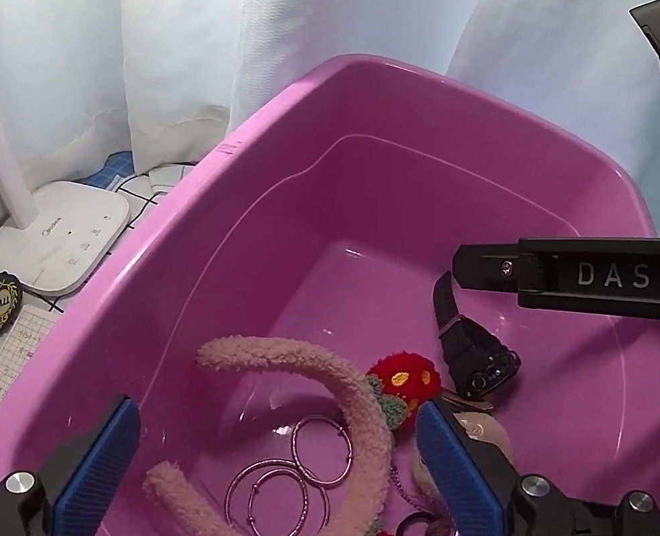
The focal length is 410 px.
farther object (point (509,492) | point (463,79))	Point (463,79)
distance between point (30,271) and point (153,83)	216 mm
point (411,268) camera depth	393 mm
